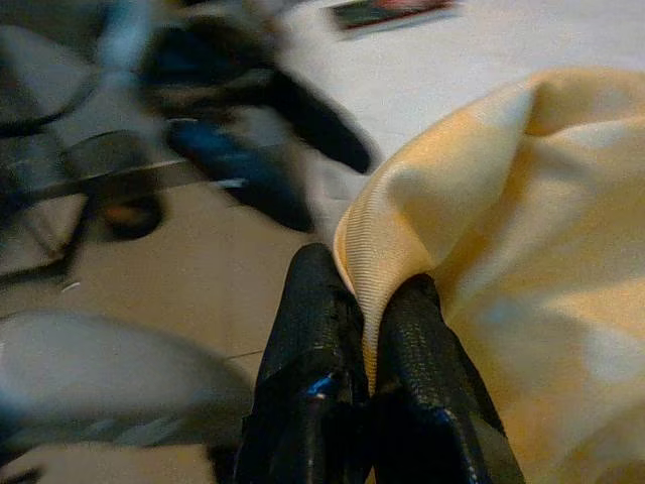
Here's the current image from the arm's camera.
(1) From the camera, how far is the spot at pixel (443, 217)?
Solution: Roughly 3.1 inches.
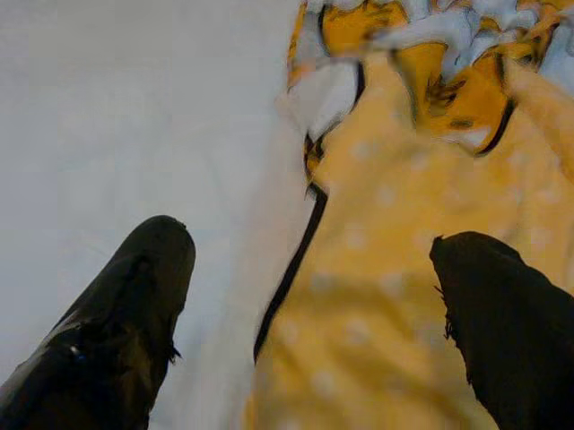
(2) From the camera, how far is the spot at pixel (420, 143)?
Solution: Roughly 7.7 inches.
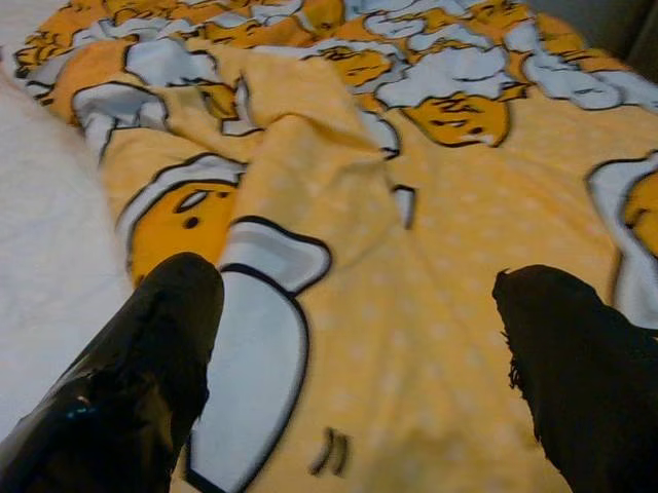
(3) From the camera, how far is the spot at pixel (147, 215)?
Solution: Roughly 12.4 inches.
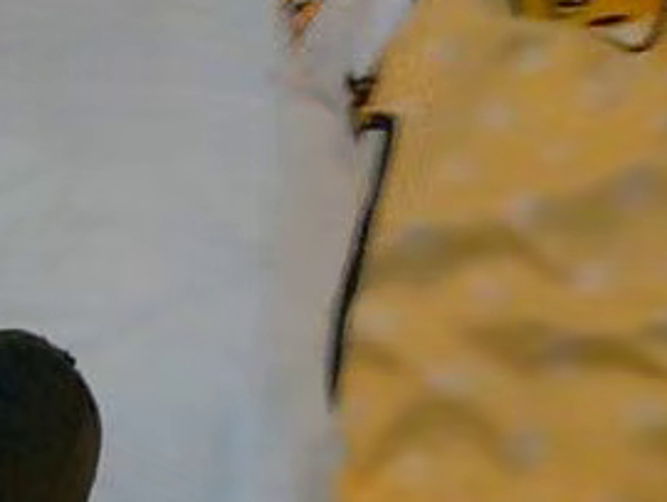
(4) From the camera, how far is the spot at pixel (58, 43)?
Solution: Roughly 21.0 inches.
